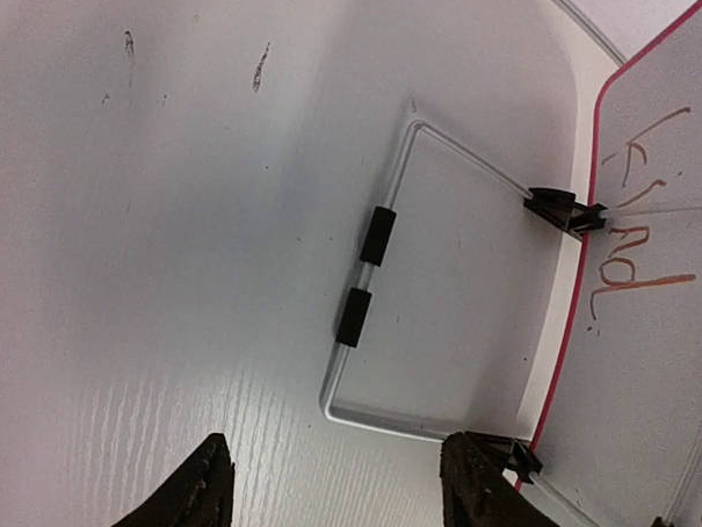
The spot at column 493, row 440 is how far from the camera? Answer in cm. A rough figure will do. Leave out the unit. 22
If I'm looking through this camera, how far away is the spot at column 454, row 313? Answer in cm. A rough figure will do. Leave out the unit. 21
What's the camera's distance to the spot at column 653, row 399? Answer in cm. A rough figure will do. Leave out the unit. 13
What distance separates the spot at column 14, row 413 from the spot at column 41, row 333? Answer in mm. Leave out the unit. 43
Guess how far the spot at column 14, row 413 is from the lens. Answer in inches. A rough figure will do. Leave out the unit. 5
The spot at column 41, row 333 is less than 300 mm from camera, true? Yep
